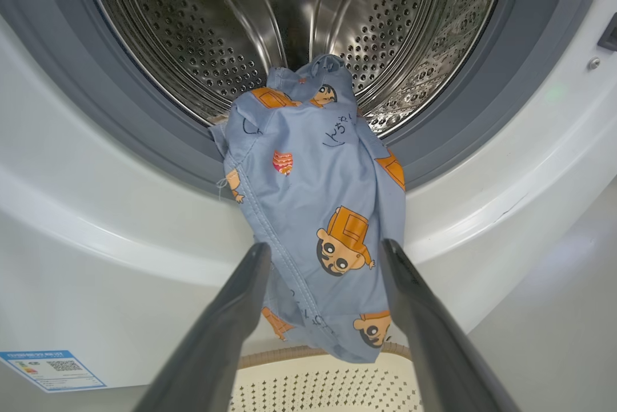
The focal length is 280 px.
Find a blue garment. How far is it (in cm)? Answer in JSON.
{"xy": [312, 169], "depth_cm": 19.8}
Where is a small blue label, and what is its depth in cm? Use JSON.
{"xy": [52, 368], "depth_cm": 29.1}
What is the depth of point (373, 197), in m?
0.204
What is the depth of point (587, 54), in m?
0.187
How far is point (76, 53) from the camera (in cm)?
13.3
